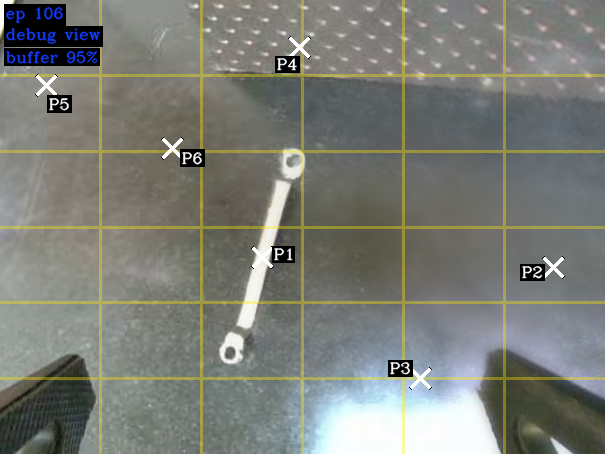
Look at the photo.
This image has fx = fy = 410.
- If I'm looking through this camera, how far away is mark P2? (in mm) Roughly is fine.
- 311 millimeters
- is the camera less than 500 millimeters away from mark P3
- Yes
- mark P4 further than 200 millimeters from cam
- Yes
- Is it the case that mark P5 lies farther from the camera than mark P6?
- Yes
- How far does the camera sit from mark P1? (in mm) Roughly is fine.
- 368 millimeters
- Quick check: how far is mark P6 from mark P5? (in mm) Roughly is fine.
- 238 millimeters
